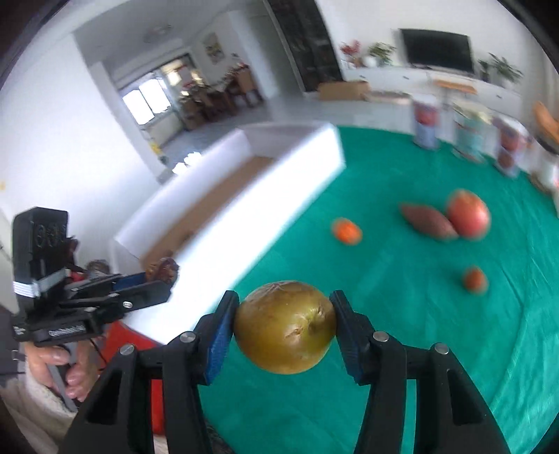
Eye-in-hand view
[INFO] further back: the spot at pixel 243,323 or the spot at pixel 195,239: The spot at pixel 195,239.
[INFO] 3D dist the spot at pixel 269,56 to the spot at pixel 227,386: 463 centimetres.
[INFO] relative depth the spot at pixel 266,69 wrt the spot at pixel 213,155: 262 centimetres.
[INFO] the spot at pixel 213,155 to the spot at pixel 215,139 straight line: 281 centimetres.
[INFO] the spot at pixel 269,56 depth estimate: 299 centimetres.
